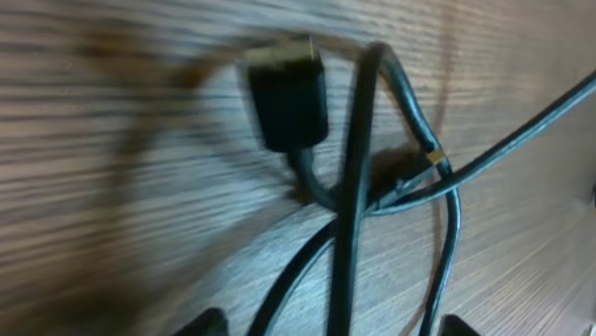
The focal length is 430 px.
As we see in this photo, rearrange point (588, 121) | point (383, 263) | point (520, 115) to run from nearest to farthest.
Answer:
point (383, 263) → point (520, 115) → point (588, 121)

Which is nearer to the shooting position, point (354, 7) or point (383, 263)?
point (354, 7)

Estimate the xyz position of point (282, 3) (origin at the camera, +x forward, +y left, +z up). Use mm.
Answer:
(108, 4, 41)

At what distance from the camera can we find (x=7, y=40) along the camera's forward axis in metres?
0.075

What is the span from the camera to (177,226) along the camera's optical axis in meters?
0.105

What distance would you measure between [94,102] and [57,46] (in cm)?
1.1

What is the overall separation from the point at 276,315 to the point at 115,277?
0.161 feet

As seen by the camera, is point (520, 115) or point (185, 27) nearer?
point (185, 27)

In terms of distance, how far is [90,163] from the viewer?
89 millimetres

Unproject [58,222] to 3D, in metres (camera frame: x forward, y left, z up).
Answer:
(0.088, 0.047, -0.011)

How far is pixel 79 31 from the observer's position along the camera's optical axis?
81mm

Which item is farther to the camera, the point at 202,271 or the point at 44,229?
the point at 202,271

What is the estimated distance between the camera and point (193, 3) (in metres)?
0.094

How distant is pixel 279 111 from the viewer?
0.099 m

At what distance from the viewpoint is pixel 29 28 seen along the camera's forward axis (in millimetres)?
77

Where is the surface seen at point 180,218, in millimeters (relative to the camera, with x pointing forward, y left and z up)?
(105, 28, -12)

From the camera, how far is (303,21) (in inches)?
4.48

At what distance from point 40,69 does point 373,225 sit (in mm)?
116

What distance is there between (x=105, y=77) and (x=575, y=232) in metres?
0.445

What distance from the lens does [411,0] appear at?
14.0 cm

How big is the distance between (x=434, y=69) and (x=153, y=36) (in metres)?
0.107

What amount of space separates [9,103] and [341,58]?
0.081 meters

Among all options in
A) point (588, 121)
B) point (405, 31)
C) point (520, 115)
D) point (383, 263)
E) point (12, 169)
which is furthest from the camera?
point (588, 121)
